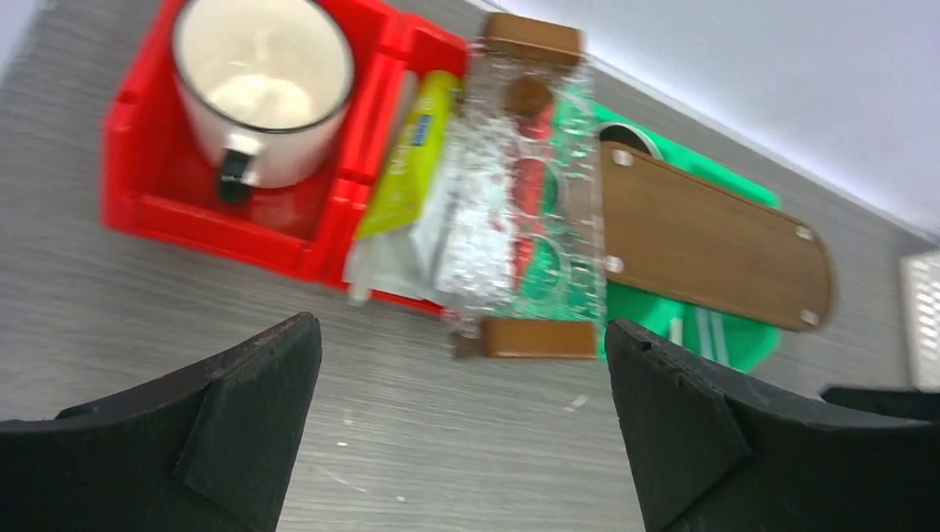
Prompt: tool tip to the white mug, distance please
(Unit: cm) Answer in a sentence.
Response: I estimate 22.6 cm.

